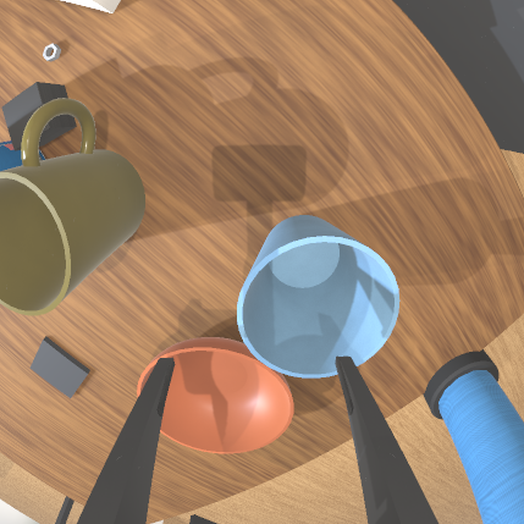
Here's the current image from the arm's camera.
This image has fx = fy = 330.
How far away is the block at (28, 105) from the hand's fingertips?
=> ~0.225 metres
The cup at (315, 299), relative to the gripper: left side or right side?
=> right
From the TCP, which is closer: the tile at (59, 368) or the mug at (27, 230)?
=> the mug
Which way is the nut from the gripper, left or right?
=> left
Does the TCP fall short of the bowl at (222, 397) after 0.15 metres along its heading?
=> no
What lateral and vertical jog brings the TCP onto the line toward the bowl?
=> 0.033 metres to the left and 0.141 metres down
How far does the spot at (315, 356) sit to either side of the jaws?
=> 0.038 metres to the right
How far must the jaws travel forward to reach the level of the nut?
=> ~0.120 metres
